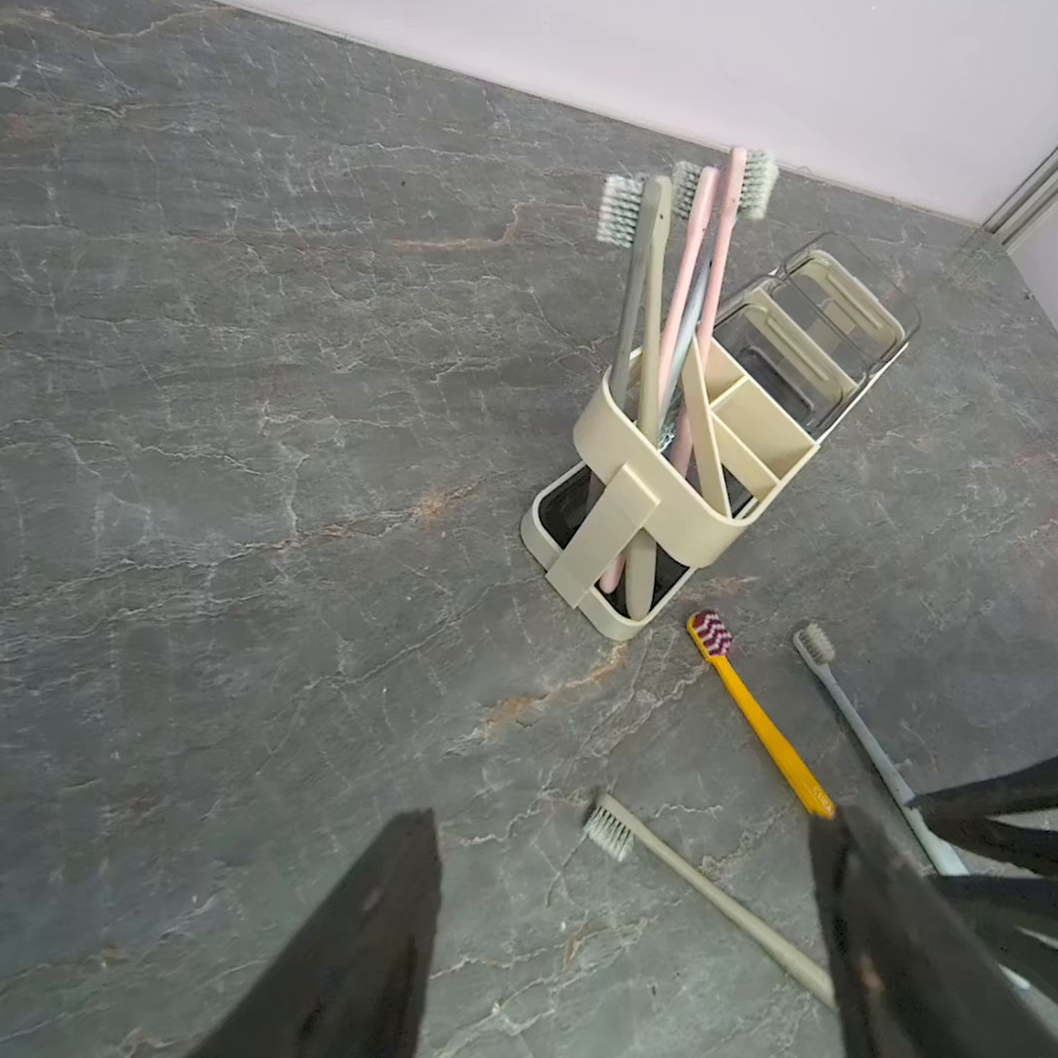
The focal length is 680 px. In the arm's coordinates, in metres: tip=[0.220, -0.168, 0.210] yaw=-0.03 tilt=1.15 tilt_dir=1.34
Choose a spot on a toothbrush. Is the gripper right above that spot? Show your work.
Toothbrush: at (610, 829)
Where the gripper would land: (384, 943)
Gap right in the image: about 0.085 m
Gap up in the image: about 0.040 m
Image right, in the arm's axes = (cos(yaw), sin(yaw)) = (cos(-0.03), sin(-0.03)) = (1.000, -0.030)
Image up, in the arm's axes = (-sin(yaw), cos(yaw)) = (0.030, 1.000)
Move = gap right * image right + gap up * image up = 0.085 * (1.000, -0.030) + 0.040 * (0.030, 1.000) = (0.086, 0.037) m
Goal = tip + move = (0.220, -0.168) + (0.086, 0.037) = (0.306, -0.131) m
Length of the move = sqrt(0.086^2 + 0.037^2) = 0.094 m
Lined up (within 0.02 m)? 0.094 >= 0.02, so no
